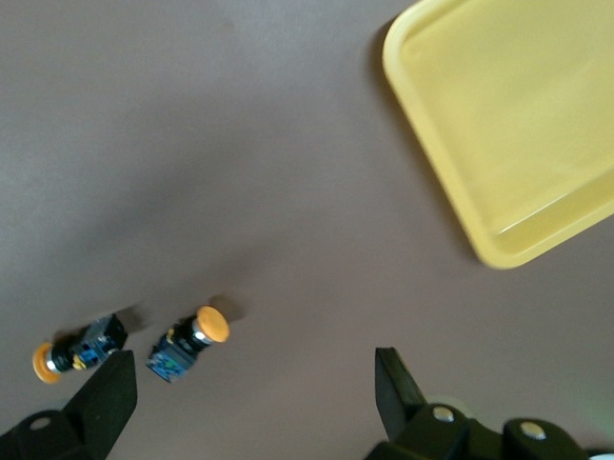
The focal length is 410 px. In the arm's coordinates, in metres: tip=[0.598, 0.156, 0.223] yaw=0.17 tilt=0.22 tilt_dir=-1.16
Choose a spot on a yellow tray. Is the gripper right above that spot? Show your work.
Yellow tray: at (501, 62)
Going straight down, the gripper lands at: (255, 195)
Error right in the picture ≈ 0.220 m
Error up in the picture ≈ 0.115 m
Picture right, in the arm's axes = (cos(yaw), sin(yaw)) = (cos(0.17), sin(0.17)) = (0.986, 0.169)
Picture up, in the arm's axes = (-sin(yaw), cos(yaw)) = (-0.169, 0.986)
Move = error right * picture right + error up * picture up = 0.220 * (0.986, 0.169) + 0.115 * (-0.169, 0.986) = (0.197, 0.151) m
New position = tip + move = (0.598, 0.156) + (0.197, 0.151) = (0.795, 0.307) m
Distance to move = sqrt(0.197^2 + 0.151^2) = 0.248 m
Lined up (within 0.02 m)? 0.248 >= 0.02, so no
